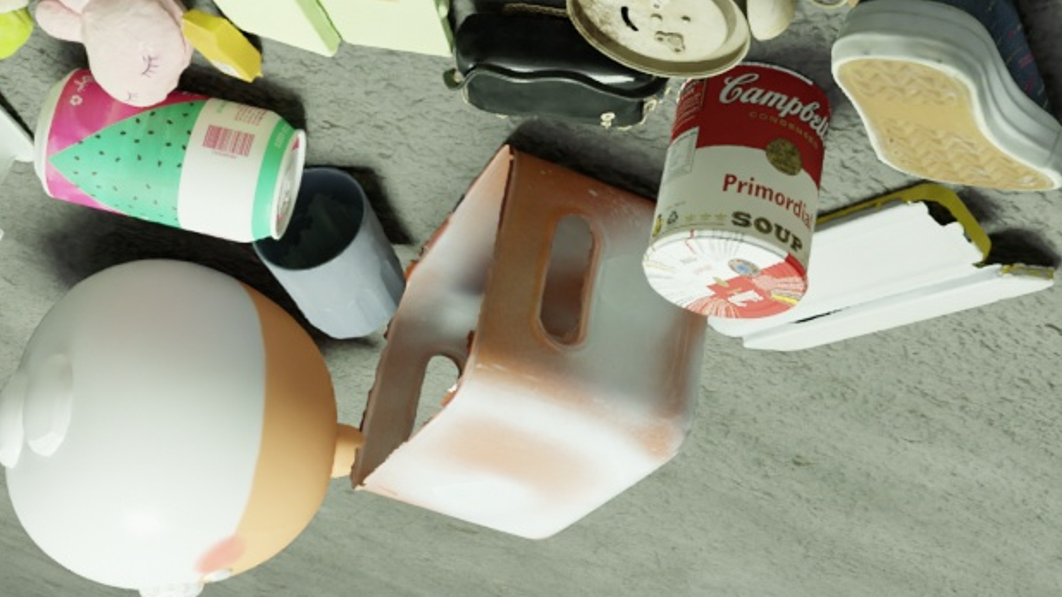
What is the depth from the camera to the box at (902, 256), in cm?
100.4
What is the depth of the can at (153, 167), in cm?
104.3
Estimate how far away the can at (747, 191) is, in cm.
87.5
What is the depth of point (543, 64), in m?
0.862
